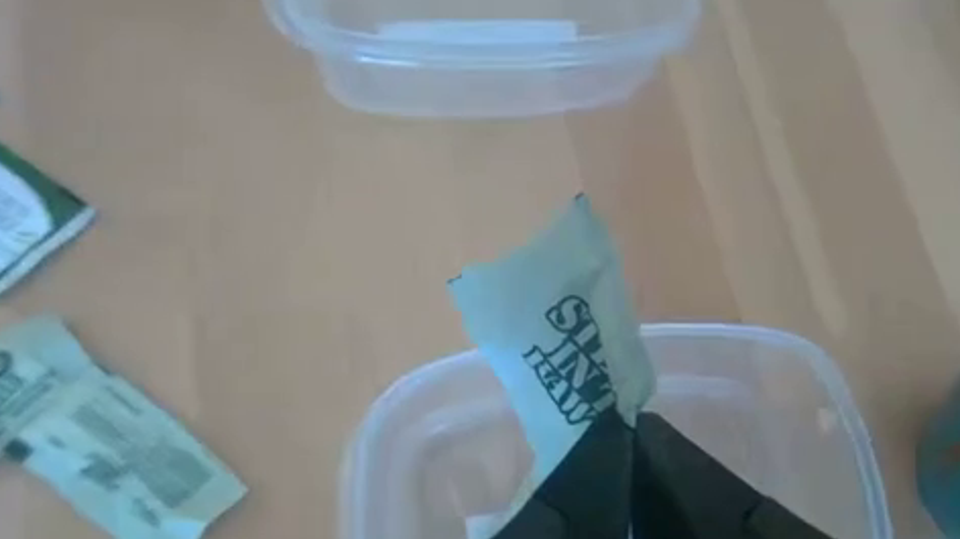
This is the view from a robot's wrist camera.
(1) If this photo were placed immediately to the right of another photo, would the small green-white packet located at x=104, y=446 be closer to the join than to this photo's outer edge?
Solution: Yes
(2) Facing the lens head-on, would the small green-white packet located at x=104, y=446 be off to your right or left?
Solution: Right
